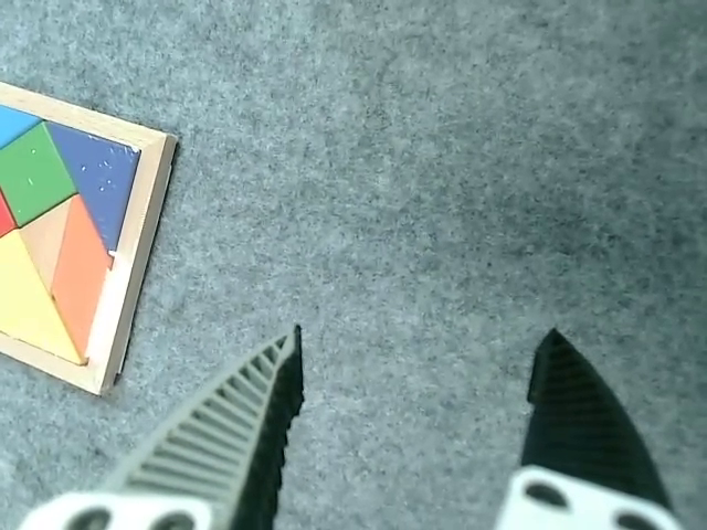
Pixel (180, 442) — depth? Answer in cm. 9.0 cm
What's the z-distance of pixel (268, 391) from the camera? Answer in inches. 4.0 in
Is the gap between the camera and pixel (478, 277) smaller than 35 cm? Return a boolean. True
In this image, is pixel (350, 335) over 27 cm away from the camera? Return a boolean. False
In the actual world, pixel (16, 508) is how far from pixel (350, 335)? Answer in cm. 18.3 cm
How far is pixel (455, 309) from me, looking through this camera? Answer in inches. 7.2 in
